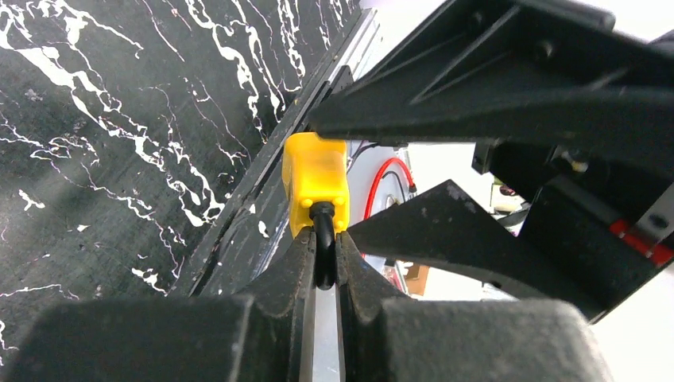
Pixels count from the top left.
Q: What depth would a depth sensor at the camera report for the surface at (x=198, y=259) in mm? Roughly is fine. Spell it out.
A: Three hundred thirty-one millimetres.
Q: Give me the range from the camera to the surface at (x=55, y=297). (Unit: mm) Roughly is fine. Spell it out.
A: Two hundred twenty-one millimetres.
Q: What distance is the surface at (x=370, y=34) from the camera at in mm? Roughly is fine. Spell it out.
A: Six hundred eighty-five millimetres.
